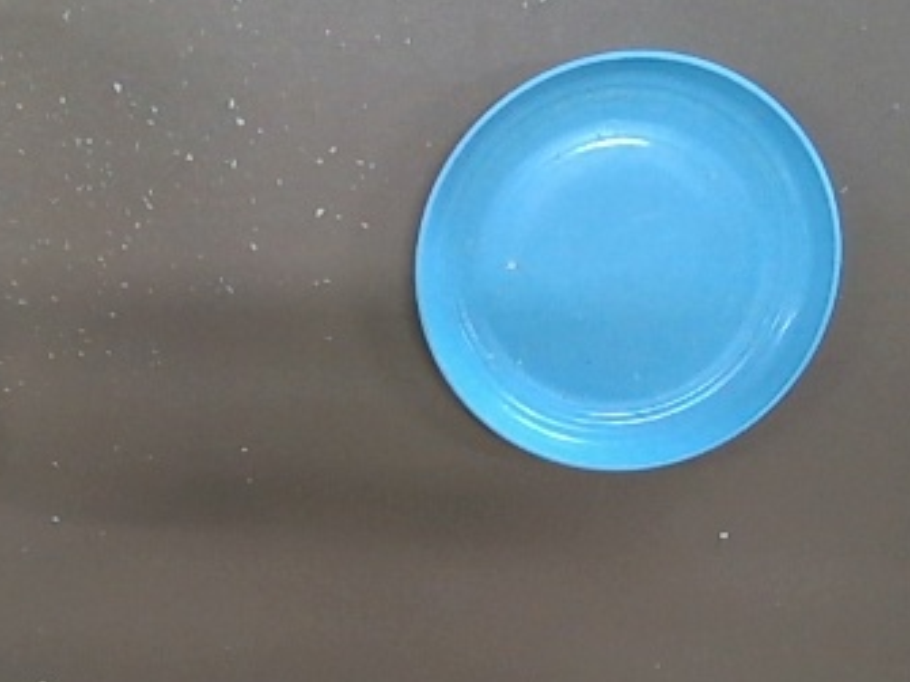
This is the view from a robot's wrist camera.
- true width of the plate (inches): 7.8
